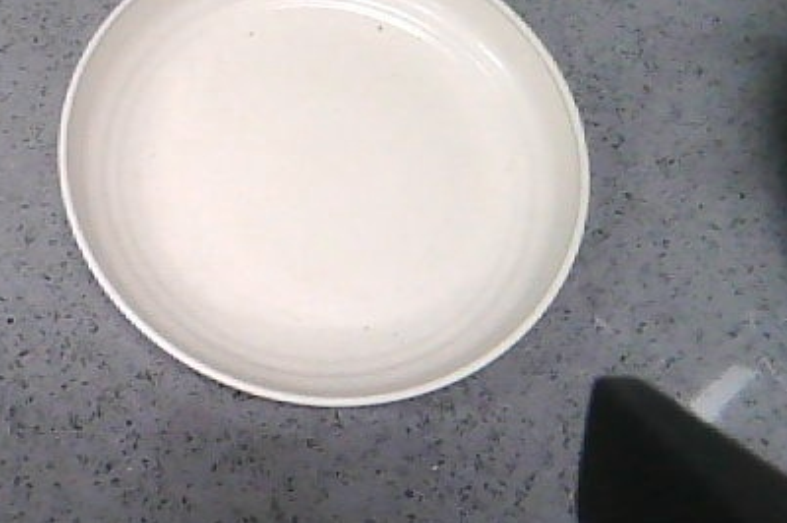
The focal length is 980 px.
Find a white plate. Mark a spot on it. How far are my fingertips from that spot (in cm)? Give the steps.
Where the fingertips would meet: pixel (276, 452), depth ≈ 12.0 cm
White plate: pixel (325, 172), depth ≈ 37.7 cm
Ahead = object depth - fingertip depth = 37.7 - 12.0 = 25.7 cm
Right of the fingertips ≈ 2.0 cm
Down from the fingertips ≈ -4.4 cm
Distance = √(ahead² + right² + down²) = √(25.7² + 2.0² + (-4.4)²) = 26.2 cm
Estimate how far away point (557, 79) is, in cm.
38.1
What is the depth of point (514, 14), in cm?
39.3
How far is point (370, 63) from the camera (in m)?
0.398
